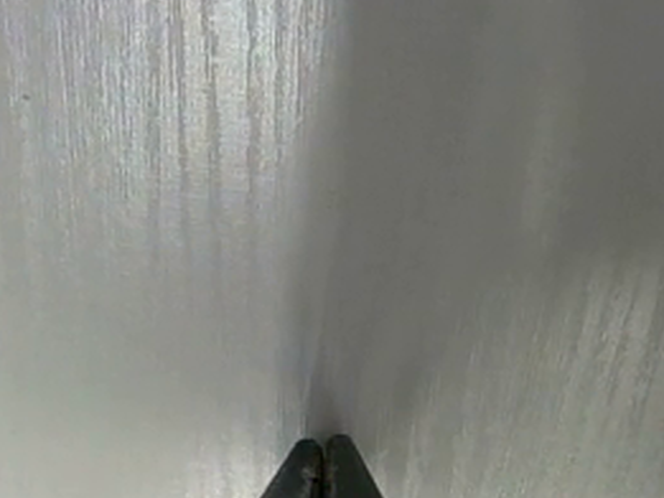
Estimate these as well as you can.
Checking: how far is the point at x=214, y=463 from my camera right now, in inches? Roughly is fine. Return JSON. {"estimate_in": 6}
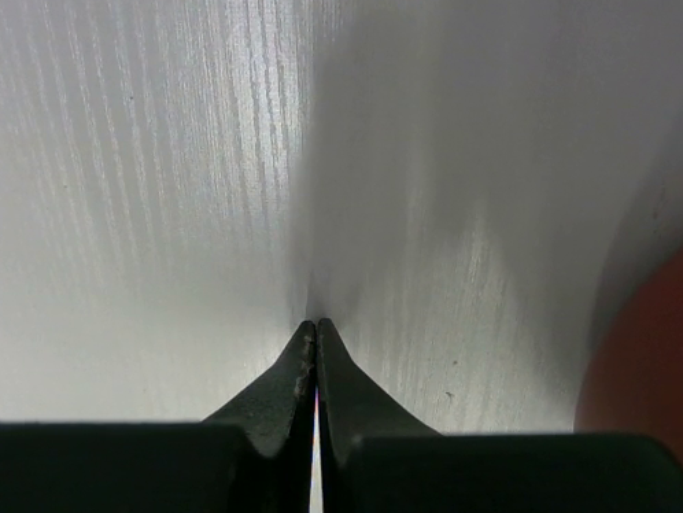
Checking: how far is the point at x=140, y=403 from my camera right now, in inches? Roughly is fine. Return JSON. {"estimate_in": 7}
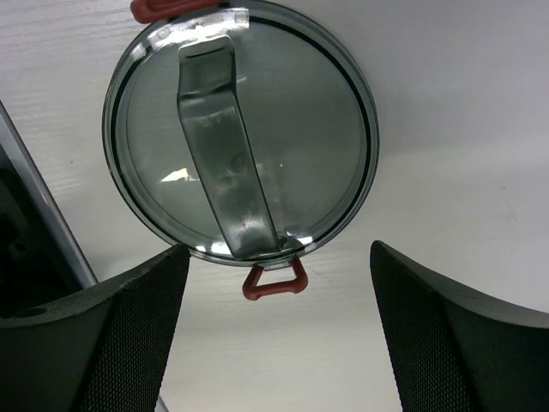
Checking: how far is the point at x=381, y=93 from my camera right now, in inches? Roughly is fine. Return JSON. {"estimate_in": 7}
